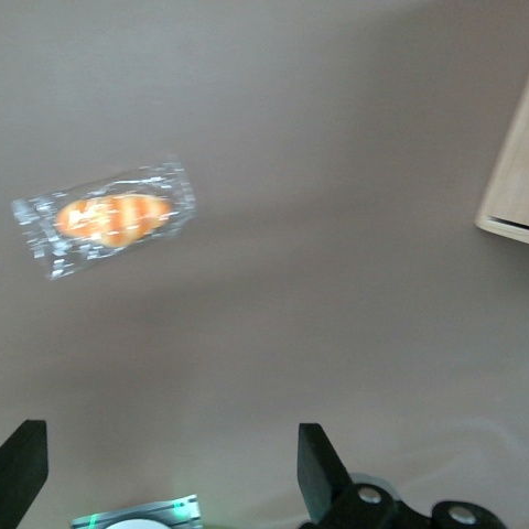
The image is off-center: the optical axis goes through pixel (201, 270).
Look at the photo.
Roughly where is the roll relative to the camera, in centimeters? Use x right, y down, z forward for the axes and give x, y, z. (-10.4, -5.8, 47.8)
